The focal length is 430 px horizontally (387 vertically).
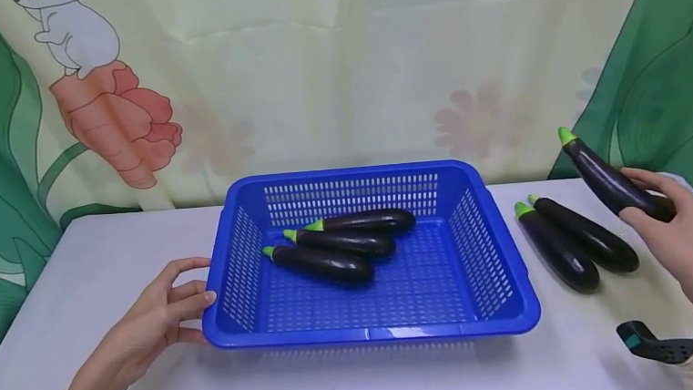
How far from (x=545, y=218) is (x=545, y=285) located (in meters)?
0.110

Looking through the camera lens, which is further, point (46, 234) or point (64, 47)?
point (46, 234)

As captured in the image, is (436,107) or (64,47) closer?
(64,47)

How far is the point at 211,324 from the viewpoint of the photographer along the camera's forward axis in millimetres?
456

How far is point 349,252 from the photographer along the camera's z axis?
24.25 inches

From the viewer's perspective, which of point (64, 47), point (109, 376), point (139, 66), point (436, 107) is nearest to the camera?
point (109, 376)

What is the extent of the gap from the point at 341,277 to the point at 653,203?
0.374 m

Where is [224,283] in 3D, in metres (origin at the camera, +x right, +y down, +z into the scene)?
(-0.145, 0.115, 0.505)

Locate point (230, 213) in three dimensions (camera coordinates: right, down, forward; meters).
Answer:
(-0.158, 0.027, 0.571)

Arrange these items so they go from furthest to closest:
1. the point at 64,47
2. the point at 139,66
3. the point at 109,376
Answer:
1. the point at 139,66
2. the point at 64,47
3. the point at 109,376

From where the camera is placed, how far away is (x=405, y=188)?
2.083ft

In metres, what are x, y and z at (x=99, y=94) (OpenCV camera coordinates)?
(-0.339, -0.152, 0.545)

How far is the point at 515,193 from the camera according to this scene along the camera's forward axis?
71.4cm

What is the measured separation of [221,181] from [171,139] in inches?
4.68

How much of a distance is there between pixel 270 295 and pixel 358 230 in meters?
0.161

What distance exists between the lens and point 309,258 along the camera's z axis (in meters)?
0.616

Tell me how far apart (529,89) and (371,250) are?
339mm

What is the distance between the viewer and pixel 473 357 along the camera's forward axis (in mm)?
532

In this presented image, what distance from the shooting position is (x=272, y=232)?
0.649m

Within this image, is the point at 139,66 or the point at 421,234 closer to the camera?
the point at 139,66

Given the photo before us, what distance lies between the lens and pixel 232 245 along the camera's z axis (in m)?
0.552

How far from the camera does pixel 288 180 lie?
0.624 metres

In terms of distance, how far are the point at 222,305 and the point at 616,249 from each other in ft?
1.643
